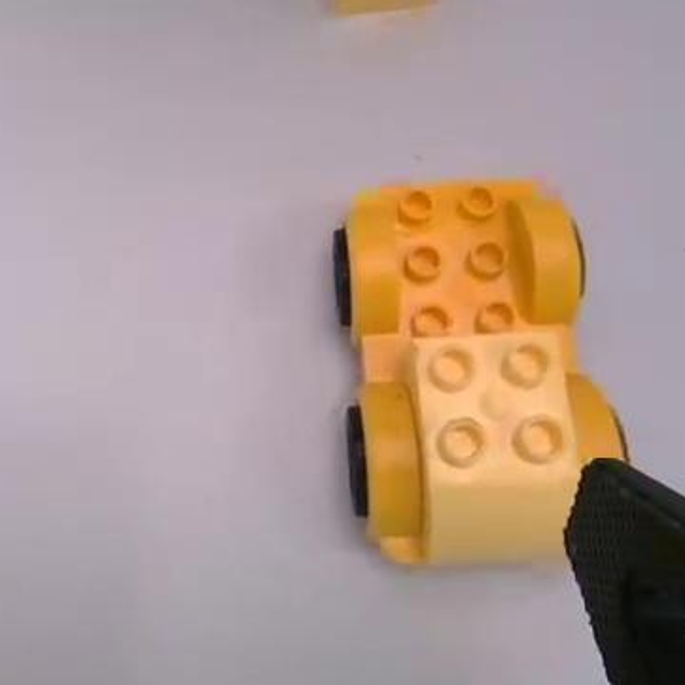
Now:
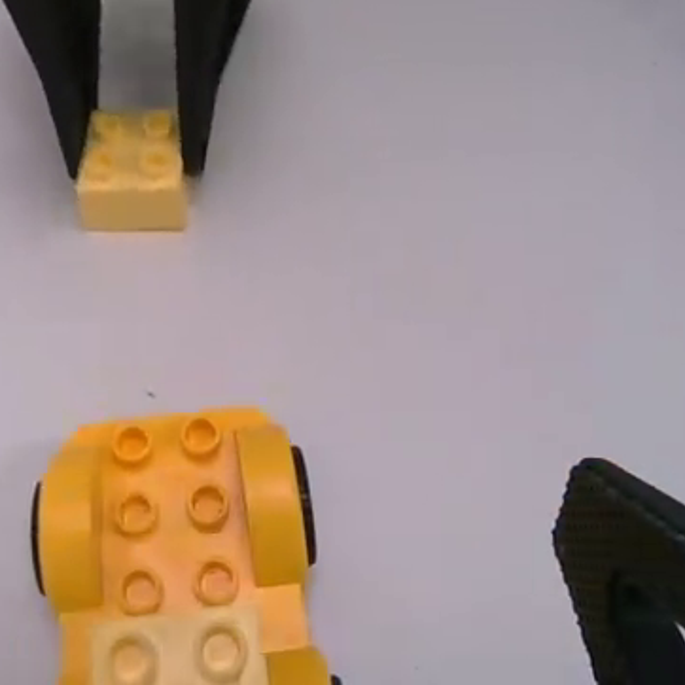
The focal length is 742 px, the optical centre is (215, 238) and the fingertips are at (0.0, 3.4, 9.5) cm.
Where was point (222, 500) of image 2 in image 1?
[502, 255]
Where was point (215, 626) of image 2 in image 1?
[525, 343]
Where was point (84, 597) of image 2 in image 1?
[385, 323]
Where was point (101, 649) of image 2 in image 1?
[425, 357]
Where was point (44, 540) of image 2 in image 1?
[354, 277]
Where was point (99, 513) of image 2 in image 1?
[396, 260]
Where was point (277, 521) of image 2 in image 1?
[555, 275]
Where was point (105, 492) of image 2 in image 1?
[397, 243]
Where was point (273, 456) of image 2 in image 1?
[554, 221]
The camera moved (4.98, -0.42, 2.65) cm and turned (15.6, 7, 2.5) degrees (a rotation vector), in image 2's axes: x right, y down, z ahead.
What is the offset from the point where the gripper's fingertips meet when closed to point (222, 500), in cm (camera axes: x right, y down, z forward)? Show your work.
In image 1: (502, 255)
Lens distortion: small
Corrected for the turn = (502, 255) rotated by (-15.6, -7, -2.5) degrees = (416, 448)
Shift in x = 416 - 222 = 194 px
Pixels from centre = 416 - 215 = 201 px
Depth = (focal length * move right - pixels from centre * move ahead) / shift = (742 * 4.98 - 201 * 2.65) / 194 = (3695.16 - 532.65) / 194 = 3162.51 / 194 = 16.3 cm
Right of the camera = (x - centre x) * depth / focal length = (222 - 215) * 16.3 / 742 = 0.2 cm
Down from the camera = (y - centre y) * depth / focal length = (500 - 238) * 16.3 / 742 = 5.8 cm
From the fingertips = (right, down, depth) - fingertips = (0.2, 5.8, 16.3) - (0.0, 3.4, 9.5) = (0.2, 2.4, 6.8) cm
Between the fingers? no
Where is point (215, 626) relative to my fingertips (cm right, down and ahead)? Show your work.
In image 1: (525, 343)
Lens distortion: small
Corrected for the turn = (525, 343) rotated by (-15.6, -7, -2.5) degrees = (451, 541)
Shift in x = 451 - 215 = 236 px
Pixels from centre = 451 - 215 = 236 px
Depth = (focal length * move right - pixels from centre * move ahead) / shift = (742 * 4.98 - 236 * 2.65) / 236 = (3695.16 - 625.4) / 236 = 3069.76 / 236 = 13.0 cm
Right of the camera = (x - centre x) * depth / focal length = (215 - 215) * 13.0 / 742 = 0.0 cm
Down from the camera = (y - centre y) * depth / focal length = (626 - 238) * 13.0 / 742 = 6.8 cm
From the fingertips = (right, down, depth) - fingertips = (0.0, 6.8, 13.0) - (0.0, 3.4, 9.5) = (0.0, 3.4, 3.5) cm
Between the fingers? no
